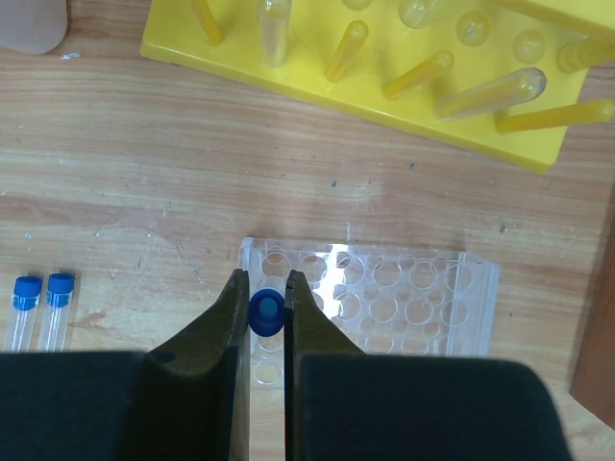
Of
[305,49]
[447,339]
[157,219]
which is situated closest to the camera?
[305,49]

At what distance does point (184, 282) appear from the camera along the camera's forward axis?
0.238 meters

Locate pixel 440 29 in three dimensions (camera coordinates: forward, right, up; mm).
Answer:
(215, 69, 104)

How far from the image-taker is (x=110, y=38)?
0.707 ft

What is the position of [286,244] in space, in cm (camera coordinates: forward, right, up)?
(23.9, -1.2, -0.8)

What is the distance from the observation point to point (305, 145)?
0.761 ft

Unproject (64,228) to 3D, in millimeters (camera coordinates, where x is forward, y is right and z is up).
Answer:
(228, -138, 1)

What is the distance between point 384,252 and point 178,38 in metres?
0.161

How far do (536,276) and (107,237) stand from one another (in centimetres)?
25.5

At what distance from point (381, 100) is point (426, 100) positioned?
0.077 ft

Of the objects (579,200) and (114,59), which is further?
(579,200)

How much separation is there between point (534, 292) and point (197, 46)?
0.239 m

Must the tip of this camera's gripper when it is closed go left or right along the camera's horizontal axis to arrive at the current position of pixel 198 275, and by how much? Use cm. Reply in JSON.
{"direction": "left", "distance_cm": 5.1}

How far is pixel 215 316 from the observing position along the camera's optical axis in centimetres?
9.8

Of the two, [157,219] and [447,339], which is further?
[447,339]

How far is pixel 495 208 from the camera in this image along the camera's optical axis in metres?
0.246

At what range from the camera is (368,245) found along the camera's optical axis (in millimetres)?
243

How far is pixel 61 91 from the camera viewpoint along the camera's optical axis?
8.56 inches

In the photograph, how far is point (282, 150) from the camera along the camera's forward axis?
0.759 feet

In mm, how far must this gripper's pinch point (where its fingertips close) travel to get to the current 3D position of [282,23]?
96

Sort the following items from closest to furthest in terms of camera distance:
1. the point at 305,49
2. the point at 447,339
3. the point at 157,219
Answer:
the point at 305,49, the point at 157,219, the point at 447,339

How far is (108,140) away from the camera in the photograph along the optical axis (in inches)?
8.78

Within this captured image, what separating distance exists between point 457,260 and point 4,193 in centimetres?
26.3

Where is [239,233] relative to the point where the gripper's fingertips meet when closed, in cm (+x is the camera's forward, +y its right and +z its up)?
(8.7, -2.6, 1.7)

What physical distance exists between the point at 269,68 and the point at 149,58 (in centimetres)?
6.6

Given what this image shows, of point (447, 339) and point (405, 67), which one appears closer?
point (405, 67)

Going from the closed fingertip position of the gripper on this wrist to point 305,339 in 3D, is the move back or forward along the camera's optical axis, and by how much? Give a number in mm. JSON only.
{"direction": "back", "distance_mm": 64}
